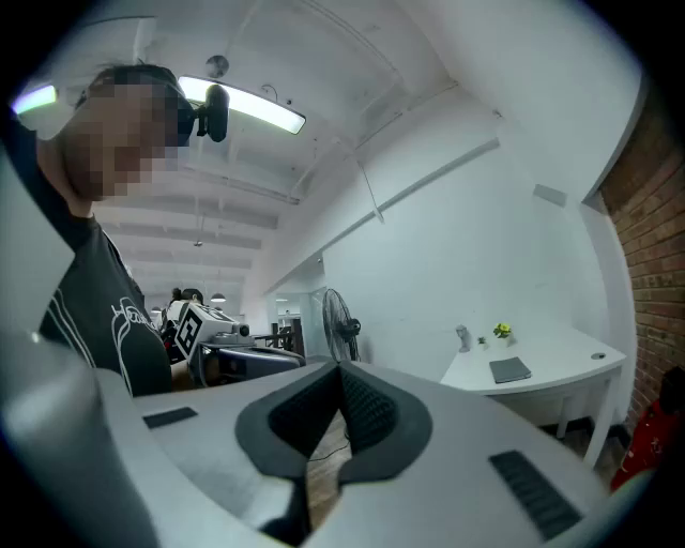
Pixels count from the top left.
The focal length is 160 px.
Q: Tell me the distance between the camera and the standing fan at (x=336, y=328). Spell it out.
A: one hundred thirty-eight centimetres
Q: please estimate depth for the surface at (x=423, y=212)
Spell it out.
A: one hundred twenty-three centimetres
Q: Tell me the distance between the camera and the surface at (x=335, y=168). Spell it out.
A: two hundred eight centimetres
Q: Distance of the surface at (x=248, y=202) from camera < 600 centimetres?
A: yes
Q: what depth is the surface at (x=304, y=318) at
Spell it out.
A: three hundred thirty centimetres
Q: camera to the surface at (x=367, y=304) distance pls
Spell it out.
A: one hundred sixty-one centimetres
Q: Which is the closer of the two, the surface at (x=334, y=181) or the surface at (x=213, y=215)?
A: the surface at (x=334, y=181)
Q: how far the standing fan at (x=336, y=328) from the surface at (x=423, y=212)
Spell it out.
A: one hundred twenty-four centimetres
